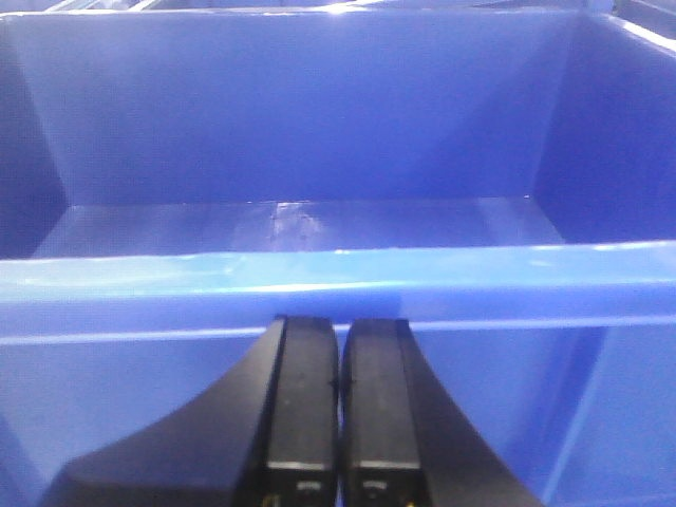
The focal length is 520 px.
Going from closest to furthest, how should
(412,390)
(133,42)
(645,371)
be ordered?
(412,390) → (645,371) → (133,42)

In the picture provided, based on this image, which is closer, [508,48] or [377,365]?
[377,365]

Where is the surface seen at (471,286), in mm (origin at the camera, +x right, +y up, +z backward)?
(32, -12, -114)

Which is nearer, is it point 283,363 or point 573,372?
point 283,363

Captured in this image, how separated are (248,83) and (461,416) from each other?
1.217 feet

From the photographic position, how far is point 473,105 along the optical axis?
431mm

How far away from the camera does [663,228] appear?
0.978 ft

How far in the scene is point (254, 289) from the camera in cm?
11.3

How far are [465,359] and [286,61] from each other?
325 millimetres

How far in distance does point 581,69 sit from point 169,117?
1.049ft

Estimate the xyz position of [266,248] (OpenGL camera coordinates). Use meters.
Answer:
(-0.049, -0.016, -0.434)

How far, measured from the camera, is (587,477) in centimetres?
17.2

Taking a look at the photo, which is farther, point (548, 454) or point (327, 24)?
point (327, 24)

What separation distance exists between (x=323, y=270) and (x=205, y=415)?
0.150 ft

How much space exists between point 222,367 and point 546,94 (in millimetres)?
385

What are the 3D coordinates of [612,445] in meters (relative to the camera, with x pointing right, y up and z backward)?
(0.088, -0.066, -0.161)

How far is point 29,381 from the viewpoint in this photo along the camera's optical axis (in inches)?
5.22

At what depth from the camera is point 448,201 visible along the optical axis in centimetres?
47.7

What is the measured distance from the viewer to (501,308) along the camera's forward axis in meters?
0.117

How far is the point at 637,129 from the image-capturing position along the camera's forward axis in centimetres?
32.4

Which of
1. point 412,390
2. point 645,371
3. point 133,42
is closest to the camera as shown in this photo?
point 412,390

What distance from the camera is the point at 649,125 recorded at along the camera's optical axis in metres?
0.312

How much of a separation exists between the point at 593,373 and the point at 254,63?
1.119 feet
